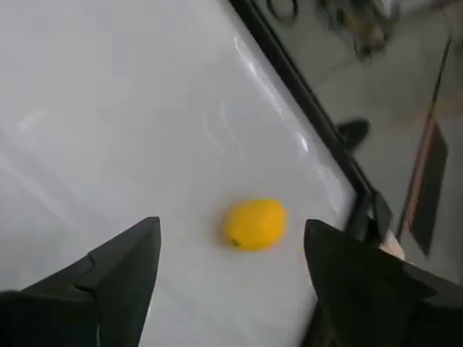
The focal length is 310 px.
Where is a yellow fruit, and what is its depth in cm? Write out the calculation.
Location: (255, 226)
Opposite edges: (225, 224), (285, 224)
Size in pixels = 285 - 225 = 60 px
True size: about 6.1 cm
Depth = focal length * true size / size in pixels = 310 * 6.1 / 60 = 31.5 cm
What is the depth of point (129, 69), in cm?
28.3
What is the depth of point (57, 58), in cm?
24.5
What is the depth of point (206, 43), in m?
0.346
